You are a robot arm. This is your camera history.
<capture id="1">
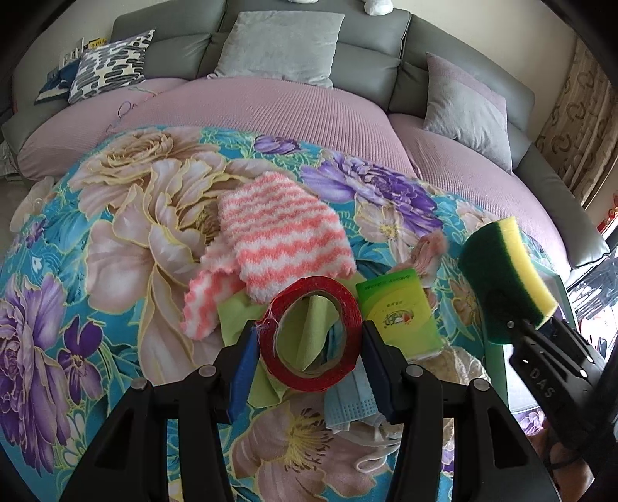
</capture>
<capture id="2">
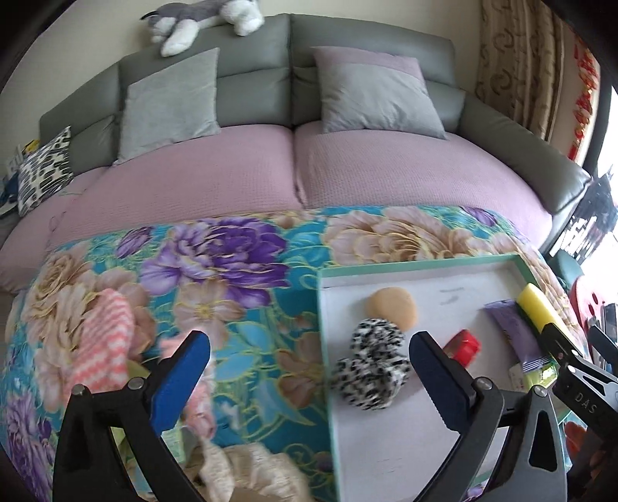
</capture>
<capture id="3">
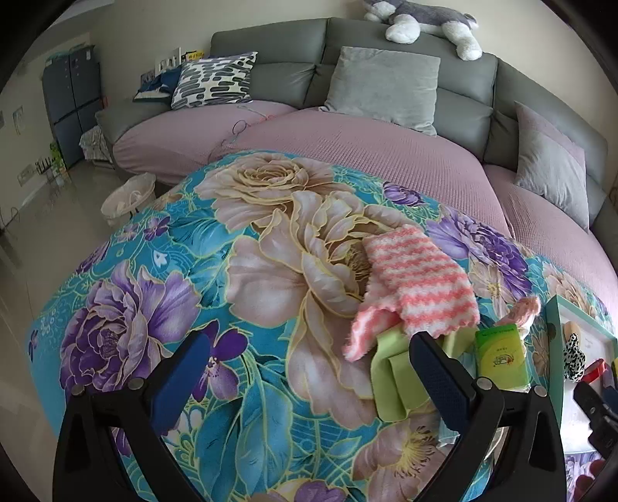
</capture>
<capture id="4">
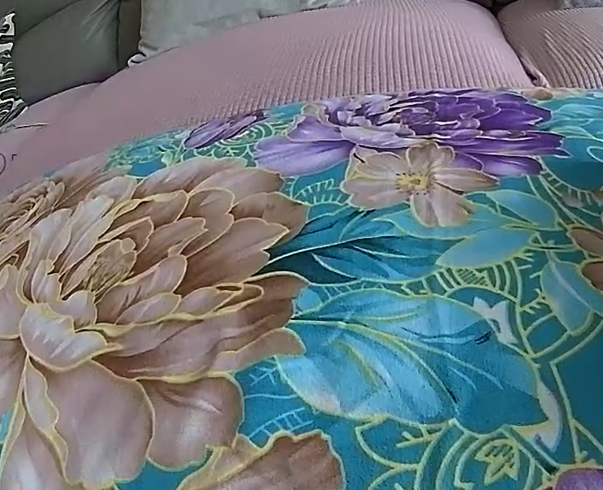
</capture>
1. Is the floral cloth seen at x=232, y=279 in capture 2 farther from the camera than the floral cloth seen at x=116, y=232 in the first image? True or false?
true
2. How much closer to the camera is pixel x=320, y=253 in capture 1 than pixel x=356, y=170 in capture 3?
241 mm
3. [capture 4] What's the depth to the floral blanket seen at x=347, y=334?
roughly 198 mm
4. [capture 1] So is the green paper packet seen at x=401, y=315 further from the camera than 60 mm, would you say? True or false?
true
